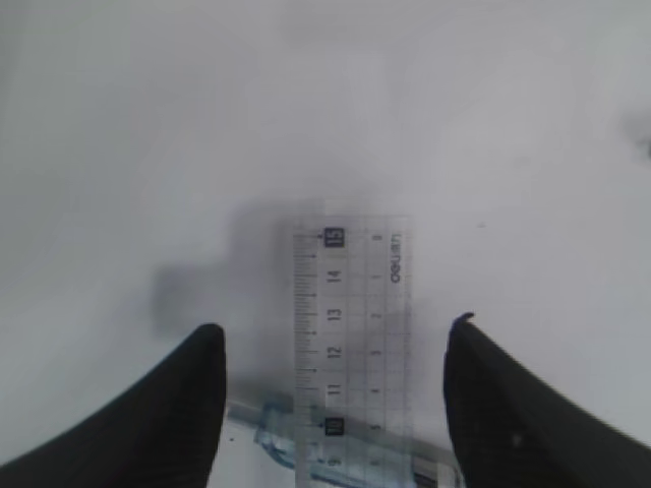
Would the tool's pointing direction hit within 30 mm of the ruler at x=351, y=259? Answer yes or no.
yes
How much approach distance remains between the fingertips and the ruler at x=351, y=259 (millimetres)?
21 mm
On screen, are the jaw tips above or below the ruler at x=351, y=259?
below
